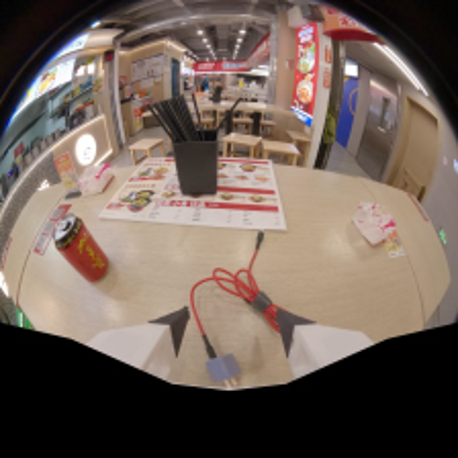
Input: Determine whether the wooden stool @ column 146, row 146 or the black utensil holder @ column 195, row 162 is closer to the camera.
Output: The black utensil holder
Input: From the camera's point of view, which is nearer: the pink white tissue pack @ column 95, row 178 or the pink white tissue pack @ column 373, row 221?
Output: The pink white tissue pack @ column 373, row 221
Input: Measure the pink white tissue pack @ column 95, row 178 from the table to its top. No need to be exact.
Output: 55mm
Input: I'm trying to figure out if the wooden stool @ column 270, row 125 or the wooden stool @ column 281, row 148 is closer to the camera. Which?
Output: The wooden stool @ column 281, row 148
